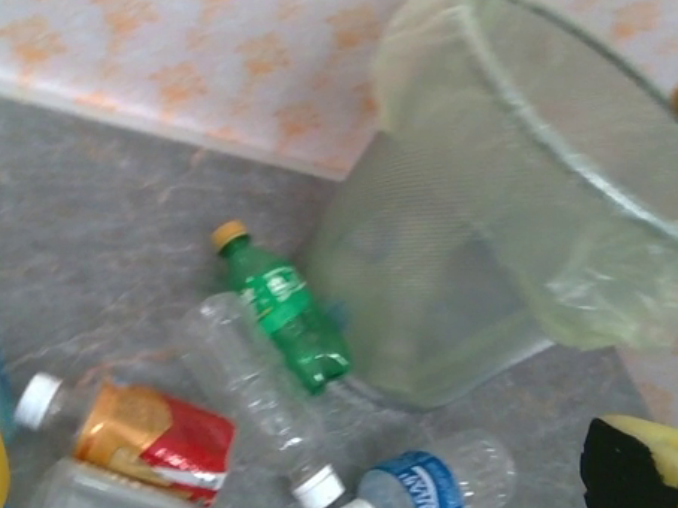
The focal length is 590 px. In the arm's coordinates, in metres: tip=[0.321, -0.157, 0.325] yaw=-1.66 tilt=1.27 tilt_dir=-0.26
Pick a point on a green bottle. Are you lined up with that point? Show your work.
Green bottle: pixel (268, 283)
Going straight down, the gripper lands: below the picture
Error right in the picture ~ 0.114 m
Error up in the picture ~ 0.256 m
Picture right, in the arm's axes = (cos(yaw), sin(yaw)) = (cos(-1.66), sin(-1.66)) = (-0.089, -0.996)
Picture up, in the arm's axes = (-sin(yaw), cos(yaw)) = (0.996, -0.089)
Move = error right * picture right + error up * picture up = 0.114 * (-0.089, -0.996) + 0.256 * (0.996, -0.089) = (0.245, -0.136) m
New position = tip + move = (0.321, -0.157) + (0.245, -0.136) = (0.566, -0.293) m
Length of the move = sqrt(0.245**2 + (-0.136)**2) = 0.280 m
Lined up (within 0.02 m)? 0.280 >= 0.02, so no
